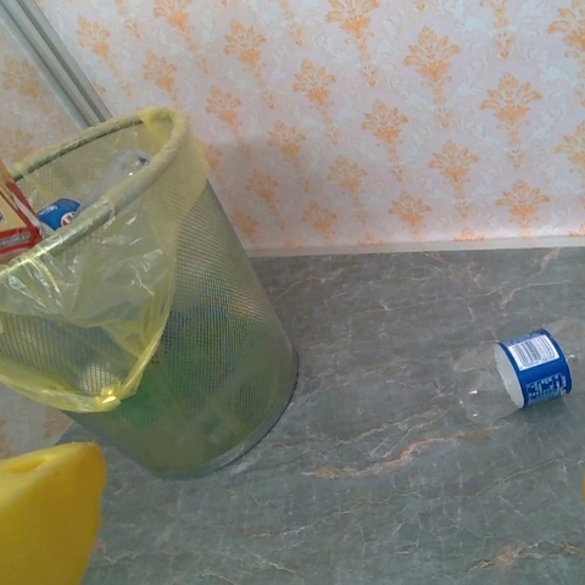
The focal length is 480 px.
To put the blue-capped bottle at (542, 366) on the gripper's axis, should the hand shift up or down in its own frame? You'd move down.
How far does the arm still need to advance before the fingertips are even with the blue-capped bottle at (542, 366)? About 24.3 centimeters, forward only.
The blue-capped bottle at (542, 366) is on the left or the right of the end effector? Easy: right.
